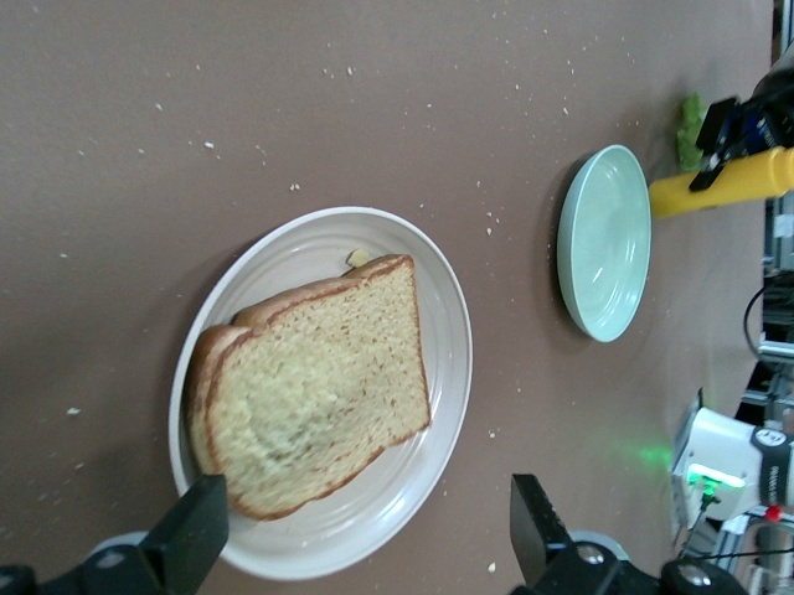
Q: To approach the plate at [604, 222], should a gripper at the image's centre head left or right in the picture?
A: right
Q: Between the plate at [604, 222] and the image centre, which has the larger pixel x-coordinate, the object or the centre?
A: the object
